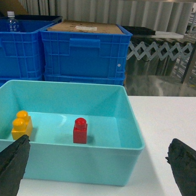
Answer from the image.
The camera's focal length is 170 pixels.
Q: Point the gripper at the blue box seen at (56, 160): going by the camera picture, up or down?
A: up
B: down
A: B
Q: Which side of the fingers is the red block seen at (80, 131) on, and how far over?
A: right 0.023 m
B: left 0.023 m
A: B
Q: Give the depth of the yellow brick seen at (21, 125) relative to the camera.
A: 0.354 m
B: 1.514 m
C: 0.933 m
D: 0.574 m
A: A
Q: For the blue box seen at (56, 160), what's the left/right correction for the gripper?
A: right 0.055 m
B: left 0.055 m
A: B
